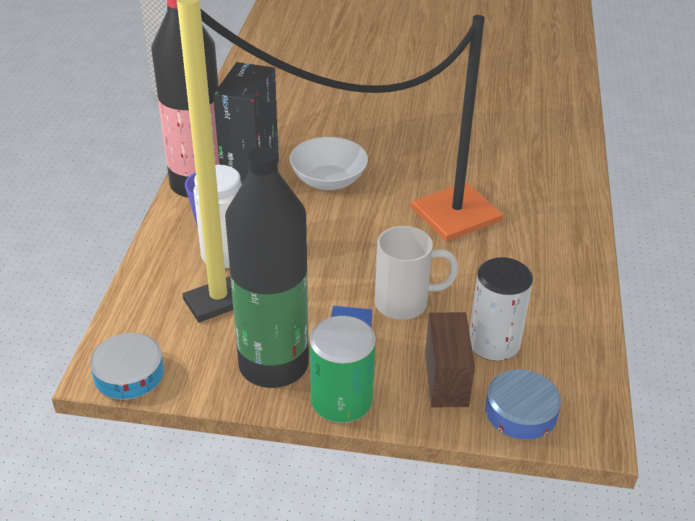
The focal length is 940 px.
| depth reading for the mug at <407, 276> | 118.6 cm |
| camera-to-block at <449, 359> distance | 108.7 cm |
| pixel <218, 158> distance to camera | 140.7 cm |
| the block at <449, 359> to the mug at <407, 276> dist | 14.3 cm |
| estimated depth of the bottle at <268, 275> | 102.3 cm |
